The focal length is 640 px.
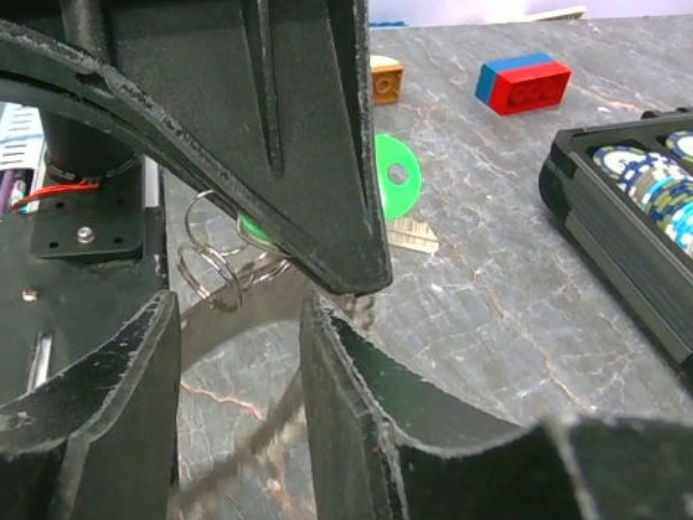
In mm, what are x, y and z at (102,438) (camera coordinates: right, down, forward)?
(-26, 19, 65)

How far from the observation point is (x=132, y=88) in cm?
12.9

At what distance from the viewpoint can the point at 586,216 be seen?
1.349 ft

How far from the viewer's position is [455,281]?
40.6 cm

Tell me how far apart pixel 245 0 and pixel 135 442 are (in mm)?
102

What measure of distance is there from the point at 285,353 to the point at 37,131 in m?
0.289

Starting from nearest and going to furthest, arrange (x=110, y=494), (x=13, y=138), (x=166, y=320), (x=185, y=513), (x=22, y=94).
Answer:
(x=110, y=494) → (x=166, y=320) → (x=22, y=94) → (x=185, y=513) → (x=13, y=138)

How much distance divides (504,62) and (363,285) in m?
0.463

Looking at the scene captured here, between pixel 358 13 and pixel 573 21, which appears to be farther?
pixel 573 21

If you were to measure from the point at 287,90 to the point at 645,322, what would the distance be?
303 millimetres

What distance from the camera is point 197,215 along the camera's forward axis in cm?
42.2

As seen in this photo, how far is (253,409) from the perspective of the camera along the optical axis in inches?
12.63

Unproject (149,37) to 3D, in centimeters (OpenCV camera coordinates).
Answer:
(-4.4, -5.0, 13.5)

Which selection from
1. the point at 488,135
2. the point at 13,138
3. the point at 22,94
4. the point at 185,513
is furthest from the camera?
the point at 488,135

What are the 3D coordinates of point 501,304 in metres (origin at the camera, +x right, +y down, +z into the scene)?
(0.089, 0.026, 0.395)

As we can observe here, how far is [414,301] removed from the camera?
1.271 feet

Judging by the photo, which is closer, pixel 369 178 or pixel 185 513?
pixel 369 178

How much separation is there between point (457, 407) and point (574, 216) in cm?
36.4

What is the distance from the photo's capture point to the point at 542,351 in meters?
0.372

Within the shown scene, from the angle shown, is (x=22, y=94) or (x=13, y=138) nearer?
(x=22, y=94)

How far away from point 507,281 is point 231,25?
0.303m

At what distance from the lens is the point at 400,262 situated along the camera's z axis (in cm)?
41.2

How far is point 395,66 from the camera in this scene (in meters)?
0.539
